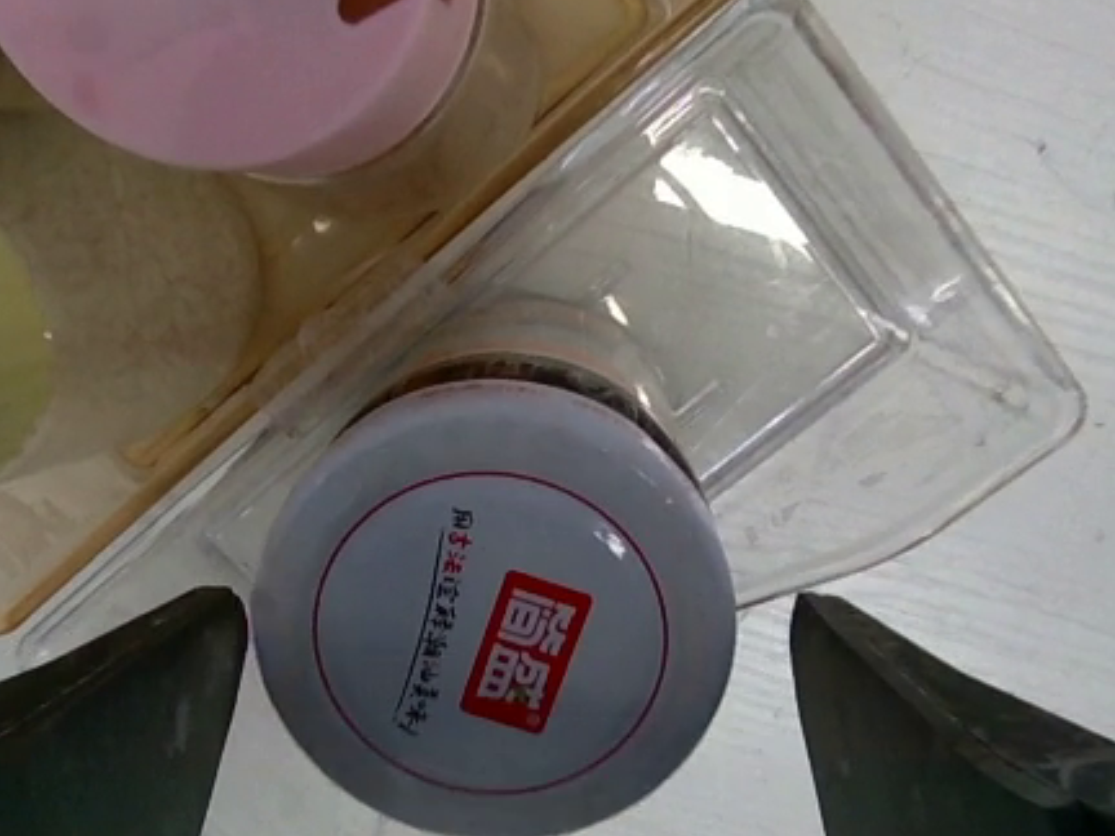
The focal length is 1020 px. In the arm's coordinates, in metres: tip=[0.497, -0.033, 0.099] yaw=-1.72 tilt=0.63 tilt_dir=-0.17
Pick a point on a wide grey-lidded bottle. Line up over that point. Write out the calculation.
Wide grey-lidded bottle: at (494, 615)
Going straight down, the gripper lands at: (512, 614)
Error right in the picture ~ -0.001 m
Error up in the picture ~ 0.012 m
Picture right, in the arm's axes = (cos(yaw), sin(yaw)) = (cos(-1.72), sin(-1.72)) = (-0.149, -0.989)
Picture up, in the arm's axes = (-sin(yaw), cos(yaw)) = (0.989, -0.149)
Move = error right * picture right + error up * picture up = -0.001 * (-0.149, -0.989) + 0.012 * (0.989, -0.149) = (0.012, -0.001) m
Goal = tip + move = (0.497, -0.033) + (0.012, -0.001) = (0.509, -0.034) m
Distance to move = sqrt(0.012**2 + (-0.001)**2) = 0.012 m
Lined up before moving (within 0.02 m)? 0.012 < 0.02, so yes
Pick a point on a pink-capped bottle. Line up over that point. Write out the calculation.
Pink-capped bottle: at (210, 3)
Going straight down, the gripper lands at: (512, 614)
Error right in the picture ~ -0.026 m
Error up in the picture ~ 0.075 m
Picture right, in the arm's axes = (cos(yaw), sin(yaw)) = (cos(-1.72), sin(-1.72)) = (-0.149, -0.989)
Picture up, in the arm's axes = (-sin(yaw), cos(yaw)) = (0.989, -0.149)
Move = error right * picture right + error up * picture up = -0.026 * (-0.149, -0.989) + 0.075 * (0.989, -0.149) = (0.078, 0.015) m
Goal = tip + move = (0.497, -0.033) + (0.078, 0.015) = (0.575, -0.018) m
Distance to move = sqrt(0.078**2 + 0.015**2) = 0.079 m
Lined up before moving (within 0.02 m)? 0.079 >= 0.02, so no
